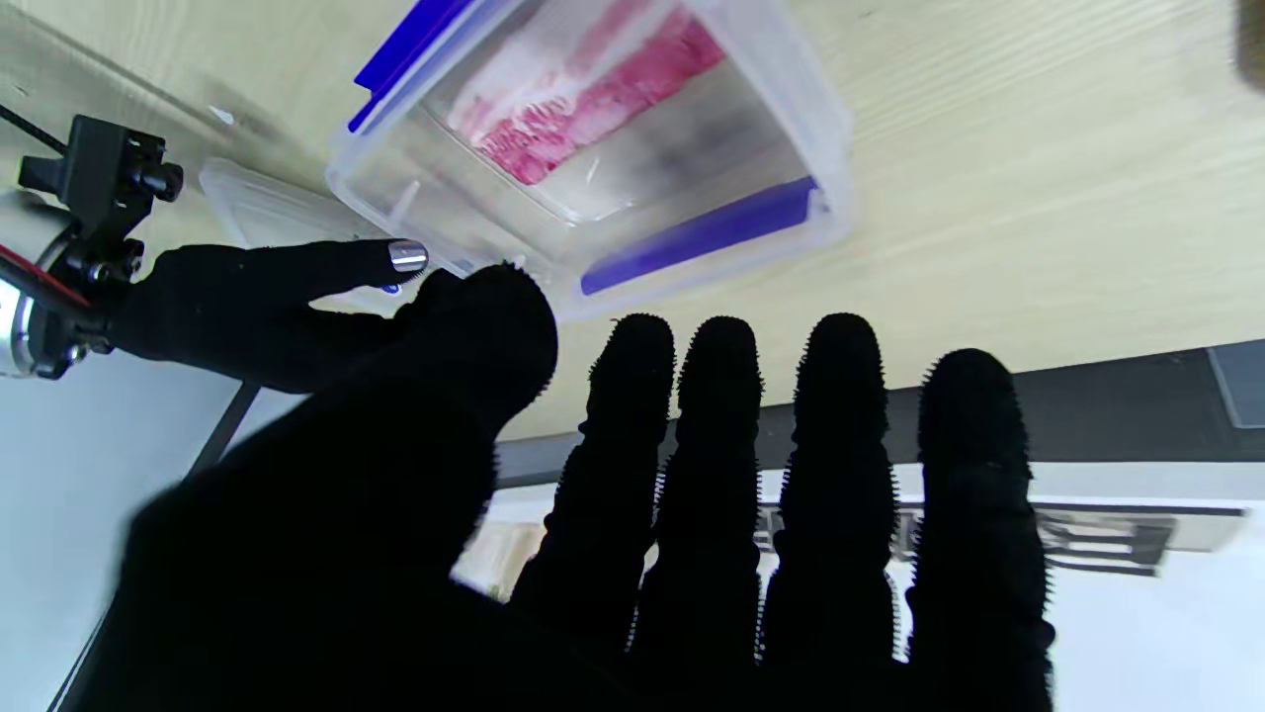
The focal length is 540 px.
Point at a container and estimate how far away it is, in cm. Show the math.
Pixel: (683, 194)
Endpoints: (334, 160), (847, 160)
Span in pixels = 847 − 334 = 513 px
True span ≈ 29.1 cm
Distance = focal length × true span / span in pixels = 540 × 29.1 / 513 = 30.6 cm
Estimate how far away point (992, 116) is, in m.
0.227
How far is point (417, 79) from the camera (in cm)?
21.1
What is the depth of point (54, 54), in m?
0.292
